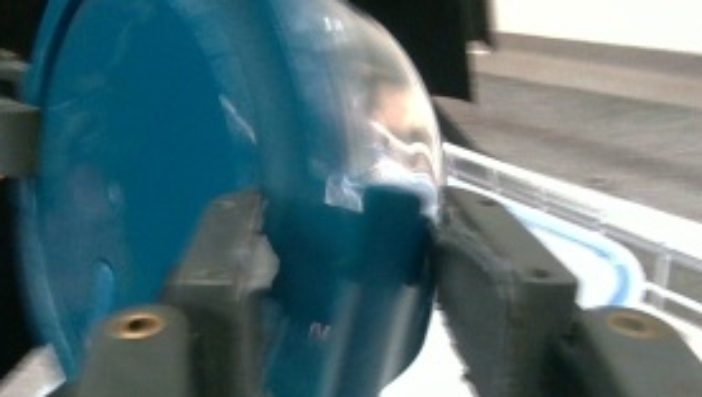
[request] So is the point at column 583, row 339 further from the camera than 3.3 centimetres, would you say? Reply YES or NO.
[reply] YES
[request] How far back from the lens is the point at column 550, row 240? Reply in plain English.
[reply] The point at column 550, row 240 sits 20.1 centimetres from the camera.
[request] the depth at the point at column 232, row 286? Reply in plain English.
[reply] The camera's distance to the point at column 232, row 286 comes out to 6.7 centimetres.
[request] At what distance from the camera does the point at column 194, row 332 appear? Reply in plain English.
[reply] The image puts the point at column 194, row 332 at a depth of 6.7 centimetres.
